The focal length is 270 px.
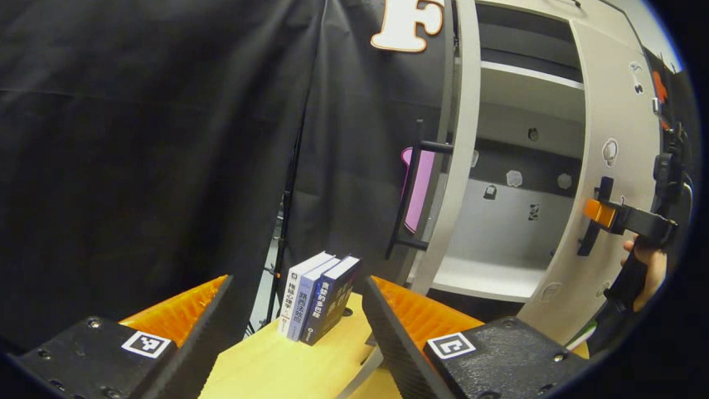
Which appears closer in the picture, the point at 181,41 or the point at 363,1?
the point at 181,41

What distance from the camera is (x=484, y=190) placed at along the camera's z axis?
25.00 inches

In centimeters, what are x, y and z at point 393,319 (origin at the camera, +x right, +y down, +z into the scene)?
(2.0, 6.1, 10.7)

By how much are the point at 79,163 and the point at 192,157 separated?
0.233 metres

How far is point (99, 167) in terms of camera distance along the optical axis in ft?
0.863

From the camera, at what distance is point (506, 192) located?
2.021 ft

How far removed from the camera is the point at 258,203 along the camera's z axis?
67.2cm

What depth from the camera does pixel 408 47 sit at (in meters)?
0.660

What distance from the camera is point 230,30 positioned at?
1.297 ft

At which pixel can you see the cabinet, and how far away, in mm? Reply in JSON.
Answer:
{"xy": [518, 110], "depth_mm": 560}

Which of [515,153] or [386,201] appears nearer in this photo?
[515,153]

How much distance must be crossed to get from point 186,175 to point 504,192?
0.743 meters

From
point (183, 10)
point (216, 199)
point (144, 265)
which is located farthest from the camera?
point (216, 199)

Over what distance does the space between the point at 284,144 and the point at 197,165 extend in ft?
0.886

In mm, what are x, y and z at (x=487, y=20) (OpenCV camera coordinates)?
(313, -401, 387)

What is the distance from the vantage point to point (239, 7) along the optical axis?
0.384 meters

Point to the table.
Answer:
[286, 393]

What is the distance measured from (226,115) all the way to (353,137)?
1.289 ft

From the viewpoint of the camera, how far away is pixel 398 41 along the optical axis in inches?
26.13
